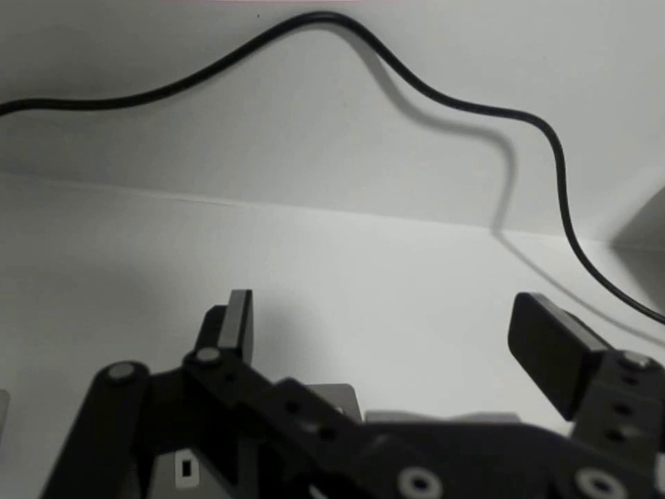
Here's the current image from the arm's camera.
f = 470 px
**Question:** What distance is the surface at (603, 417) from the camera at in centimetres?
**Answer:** The depth of the surface at (603, 417) is 9 cm.

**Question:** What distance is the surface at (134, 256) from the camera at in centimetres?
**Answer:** The depth of the surface at (134, 256) is 32 cm.

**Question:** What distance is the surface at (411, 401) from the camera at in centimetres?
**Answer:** The depth of the surface at (411, 401) is 33 cm.

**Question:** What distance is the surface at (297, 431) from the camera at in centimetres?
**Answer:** The depth of the surface at (297, 431) is 8 cm.

